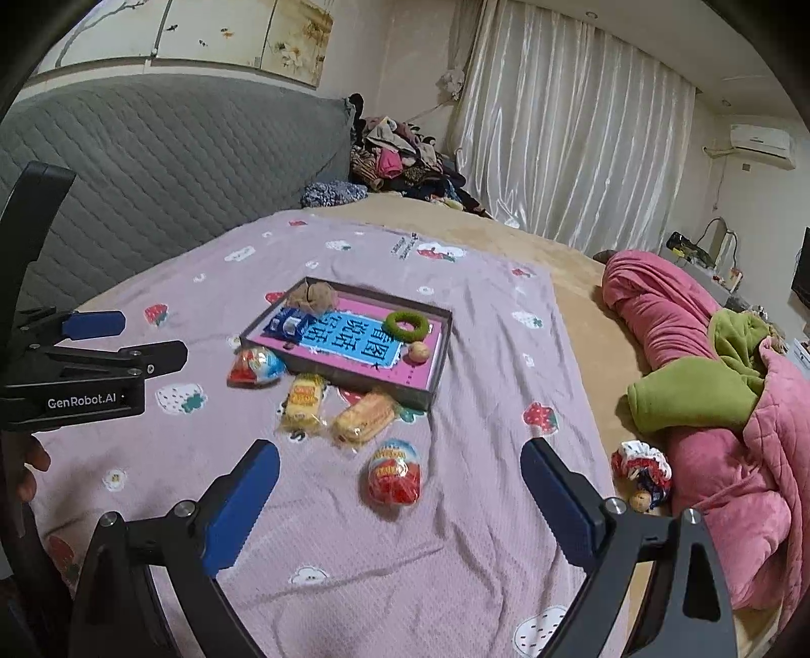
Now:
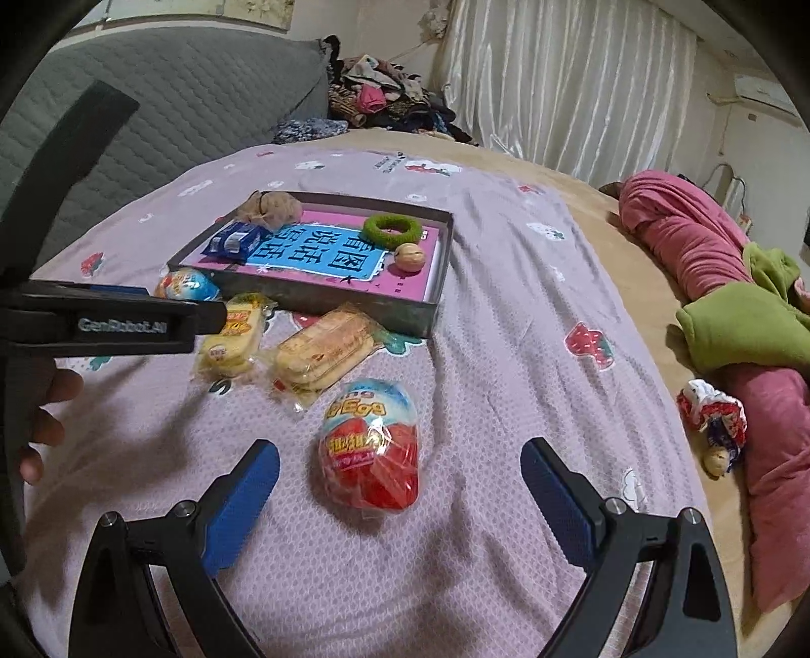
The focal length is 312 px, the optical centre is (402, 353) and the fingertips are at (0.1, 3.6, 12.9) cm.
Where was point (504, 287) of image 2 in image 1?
[483, 376]
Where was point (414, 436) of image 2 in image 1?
[418, 469]
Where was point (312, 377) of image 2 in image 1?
[361, 435]
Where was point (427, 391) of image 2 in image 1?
[426, 446]
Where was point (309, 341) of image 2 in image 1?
[358, 414]
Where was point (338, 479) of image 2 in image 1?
[380, 488]
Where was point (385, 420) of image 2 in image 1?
[405, 460]
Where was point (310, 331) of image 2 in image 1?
[357, 407]
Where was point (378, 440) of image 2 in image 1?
[401, 469]
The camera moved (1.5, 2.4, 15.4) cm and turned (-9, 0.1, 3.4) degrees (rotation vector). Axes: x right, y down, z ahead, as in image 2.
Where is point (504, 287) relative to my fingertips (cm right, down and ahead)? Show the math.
Match in image 1: (483, 376)
Lens distortion: too large to triangulate
Depth by eye ≈ 33.4 cm
Right of the camera ≈ 11.6 cm
Down from the camera ≈ -7.5 cm
From the fingertips = (right, down, depth) - fingertips = (11.6, -7.5, 33.4) - (0.1, 3.6, 12.9) = (11.5, -11.1, 20.5) cm
Is that point where the fingertips would close? no
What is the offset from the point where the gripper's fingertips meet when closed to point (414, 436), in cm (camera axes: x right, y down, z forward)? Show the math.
Match in image 1: (418, 469)
Lens distortion: too large to triangulate
Depth by eye ≈ 14.8 cm
Right of the camera = (x - centre x) · depth / focal length = (414 - 402) · 14.8 / 312 = 0.6 cm
Down from the camera = (y - centre y) · depth / focal length = (436 - 353) · 14.8 / 312 = 3.9 cm
From the fingertips = (right, down, depth) - fingertips = (0.6, 3.9, 14.8) - (0.1, 3.6, 12.9) = (0.5, 0.3, 1.9) cm
Is that point where the fingertips would close? no
